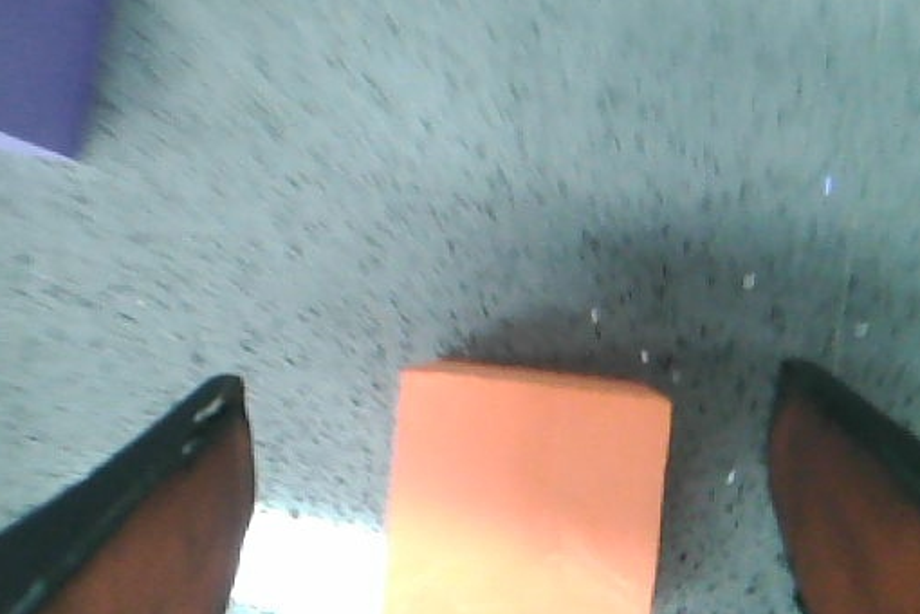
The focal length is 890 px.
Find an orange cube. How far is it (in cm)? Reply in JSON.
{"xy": [524, 515], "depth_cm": 18.5}
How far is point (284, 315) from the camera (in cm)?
25.4
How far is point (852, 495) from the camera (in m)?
0.092
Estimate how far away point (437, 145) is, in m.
0.261
